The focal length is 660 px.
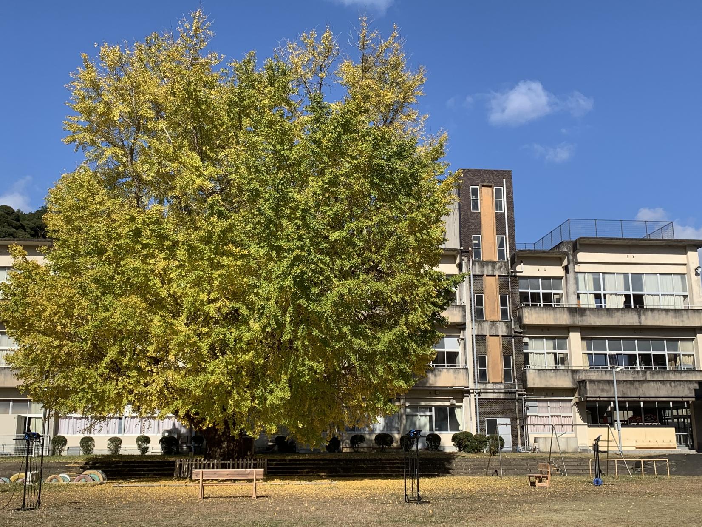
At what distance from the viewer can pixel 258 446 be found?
130ft

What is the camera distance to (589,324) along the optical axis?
141ft

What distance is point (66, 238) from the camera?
2544 centimetres

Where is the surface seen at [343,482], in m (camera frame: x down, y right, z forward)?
(7.98, -0.27, 23.94)

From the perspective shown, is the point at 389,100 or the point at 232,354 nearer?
the point at 232,354

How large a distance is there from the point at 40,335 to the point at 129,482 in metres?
6.31

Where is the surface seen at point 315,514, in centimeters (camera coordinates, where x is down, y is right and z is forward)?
(595, -84, 1562)

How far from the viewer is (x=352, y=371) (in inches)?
1013

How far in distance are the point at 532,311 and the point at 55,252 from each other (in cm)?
2933

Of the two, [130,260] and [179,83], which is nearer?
[130,260]

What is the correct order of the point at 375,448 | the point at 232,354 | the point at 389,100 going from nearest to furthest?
the point at 232,354 < the point at 389,100 < the point at 375,448

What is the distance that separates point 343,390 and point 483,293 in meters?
20.1

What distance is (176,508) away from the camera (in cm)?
1688

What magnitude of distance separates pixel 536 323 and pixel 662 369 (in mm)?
8540

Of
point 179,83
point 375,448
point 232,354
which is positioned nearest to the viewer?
point 232,354

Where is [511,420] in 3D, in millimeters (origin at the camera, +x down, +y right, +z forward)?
(9843, 10124, 41406)

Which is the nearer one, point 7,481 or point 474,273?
point 7,481

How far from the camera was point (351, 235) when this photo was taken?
2455 centimetres

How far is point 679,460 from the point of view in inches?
1240

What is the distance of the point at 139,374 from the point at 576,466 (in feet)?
66.8

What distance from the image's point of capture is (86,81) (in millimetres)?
30984

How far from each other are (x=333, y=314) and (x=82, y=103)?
17.0 m

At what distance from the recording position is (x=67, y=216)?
2761 cm
